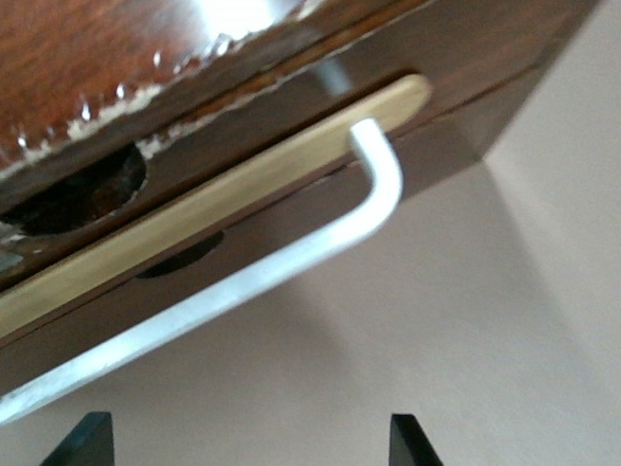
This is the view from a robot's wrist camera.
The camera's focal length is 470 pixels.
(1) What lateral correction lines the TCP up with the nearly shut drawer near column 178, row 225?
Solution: left by 22mm
